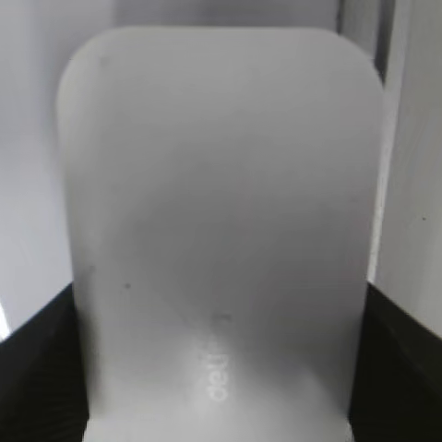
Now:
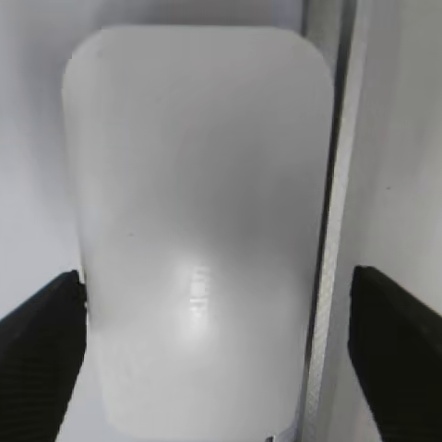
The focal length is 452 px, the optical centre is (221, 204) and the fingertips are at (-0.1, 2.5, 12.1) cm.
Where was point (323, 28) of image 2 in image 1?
[360, 20]
